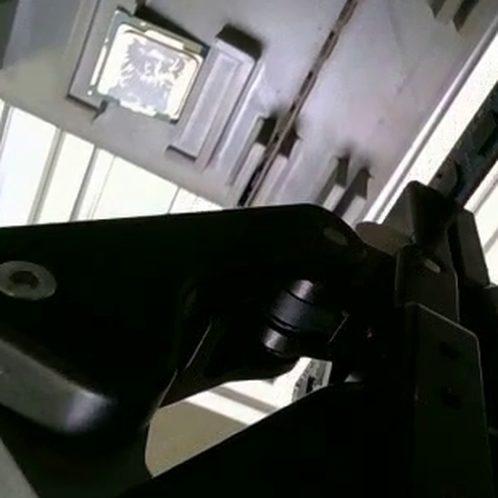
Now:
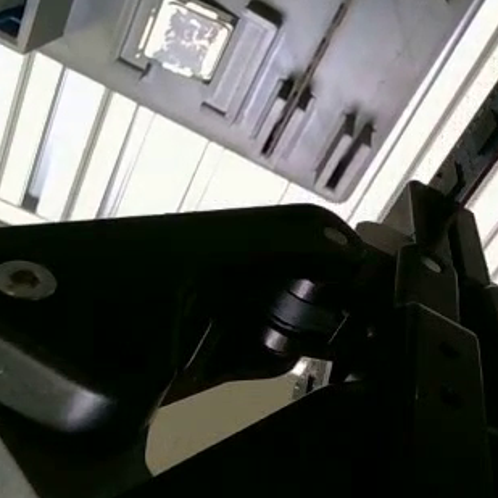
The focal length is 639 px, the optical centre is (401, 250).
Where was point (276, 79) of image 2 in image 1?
[255, 118]
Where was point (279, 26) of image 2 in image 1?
[257, 58]
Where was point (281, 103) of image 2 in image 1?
[261, 147]
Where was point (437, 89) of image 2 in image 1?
[445, 128]
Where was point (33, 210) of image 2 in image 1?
out of view
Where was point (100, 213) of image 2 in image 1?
hidden
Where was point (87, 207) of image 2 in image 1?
hidden
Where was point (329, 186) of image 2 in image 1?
hidden
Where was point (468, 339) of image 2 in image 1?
on the gripper
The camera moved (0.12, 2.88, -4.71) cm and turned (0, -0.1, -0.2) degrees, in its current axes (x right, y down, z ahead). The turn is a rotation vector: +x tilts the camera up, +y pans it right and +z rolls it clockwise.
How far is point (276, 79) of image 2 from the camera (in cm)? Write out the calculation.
Same point in image 1: (255, 118)
Lens distortion: small
Without the rotation = (255, 118) rotated by (0, 0.1, 0.2) degrees = (257, 118)
Parallax in y = 118 - 79 = 39 px
Pixels from centre = 118 - 250 = -132 px
Depth = (focal length · move down - pixels from centre · move ahead) / parallax = (639 · 2.88 - (-132) · (-4.71)) / 39 = (1840.32 - 621.72) / 39 = 1218.6 / 39 = 31.2 cm
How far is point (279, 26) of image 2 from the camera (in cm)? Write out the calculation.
Same point in image 1: (257, 58)
Lens distortion: small
Without the rotation = (257, 58) rotated by (0, 0.1, 0.2) degrees = (259, 58)
Parallax in y = 58 - 26 = 32 px
Pixels from centre = 58 - 250 = -192 px
Depth = (focal length · move down - pixels from centre · move ahead) / parallax = (639 · 2.88 - (-192) · (-4.71)) / 32 = (1840.32 - 904.32) / 32 = 936 / 32 = 29.2 cm
